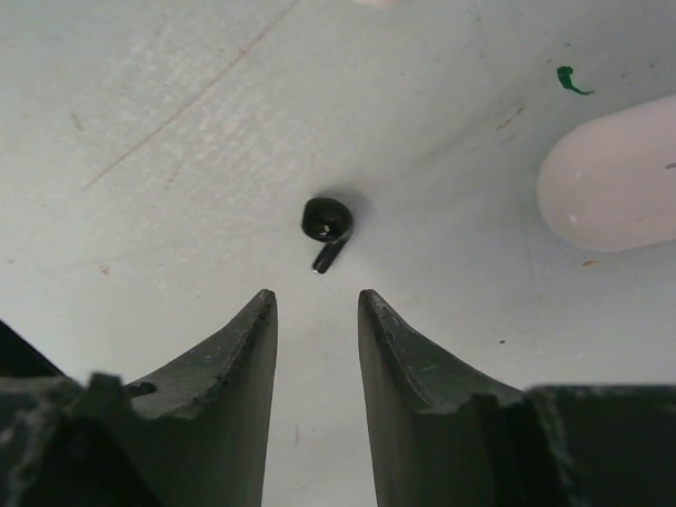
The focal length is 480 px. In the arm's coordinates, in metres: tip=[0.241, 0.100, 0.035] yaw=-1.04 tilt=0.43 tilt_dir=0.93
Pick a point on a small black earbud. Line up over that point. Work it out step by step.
Small black earbud: at (328, 217)
Going straight down, the gripper lands at: (329, 253)
Error right in the picture ≈ 0.001 m
Error up in the picture ≈ 0.017 m
Picture right, in the arm's axes = (cos(yaw), sin(yaw)) = (cos(-1.04), sin(-1.04)) = (0.506, -0.862)
Picture up, in the arm's axes = (-sin(yaw), cos(yaw)) = (0.862, 0.506)
Move = error right × picture right + error up × picture up = 0.001 × (0.506, -0.862) + 0.017 × (0.862, 0.506) = (0.015, 0.008) m
Target = tip + move = (0.241, 0.100) + (0.015, 0.008) = (0.256, 0.108) m
Distance to move = √(0.015² + 0.008²) = 0.017 m
Lined up already (within 0.02 m)? 0.017 < 0.02, so yes
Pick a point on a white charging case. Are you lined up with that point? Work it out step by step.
White charging case: at (665, 172)
Going straight down, the gripper lands at: (329, 253)
Error right in the picture ≈ 0.090 m
Error up in the picture ≈ 0.043 m
Picture right, in the arm's axes = (cos(yaw), sin(yaw)) = (cos(-1.04), sin(-1.04)) = (0.506, -0.862)
Picture up, in the arm's axes = (-sin(yaw), cos(yaw)) = (0.862, 0.506)
Move = error right × picture right + error up × picture up = 0.090 × (0.506, -0.862) + 0.043 × (0.862, 0.506) = (0.083, -0.056) m
Target = tip + move = (0.241, 0.100) + (0.083, -0.056) = (0.324, 0.044) m
Distance to move = √(0.083² + (-0.056)²) = 0.100 m
Lined up (within 0.02 m)? 0.100 ≥ 0.02, so no
